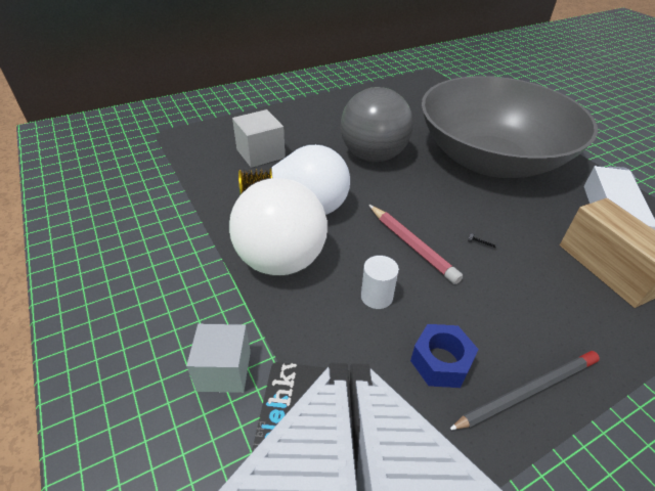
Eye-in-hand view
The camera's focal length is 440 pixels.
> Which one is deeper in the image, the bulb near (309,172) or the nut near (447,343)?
The bulb.
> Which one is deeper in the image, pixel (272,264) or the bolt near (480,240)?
The bolt near (480,240).
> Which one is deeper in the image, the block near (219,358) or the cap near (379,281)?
The cap.
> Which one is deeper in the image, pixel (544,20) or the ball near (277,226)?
Pixel (544,20).
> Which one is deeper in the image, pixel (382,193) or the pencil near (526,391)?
Pixel (382,193).
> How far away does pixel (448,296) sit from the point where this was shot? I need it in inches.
12.1 in.
